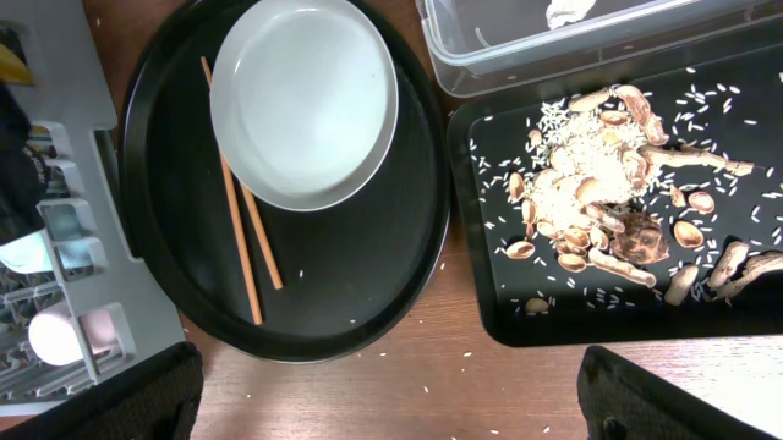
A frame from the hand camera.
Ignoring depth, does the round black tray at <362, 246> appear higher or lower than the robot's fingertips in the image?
Higher.
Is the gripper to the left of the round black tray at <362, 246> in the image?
Nope.
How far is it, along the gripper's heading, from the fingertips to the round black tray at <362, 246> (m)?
0.252 m.
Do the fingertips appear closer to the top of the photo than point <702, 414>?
Yep.
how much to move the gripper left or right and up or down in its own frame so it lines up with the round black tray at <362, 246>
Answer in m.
0.025 m left; 0.104 m down.
